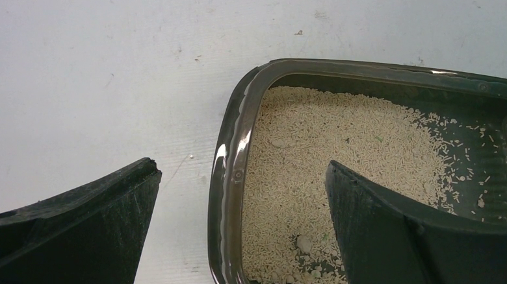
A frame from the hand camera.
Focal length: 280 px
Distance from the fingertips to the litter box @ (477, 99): 27.3 cm.
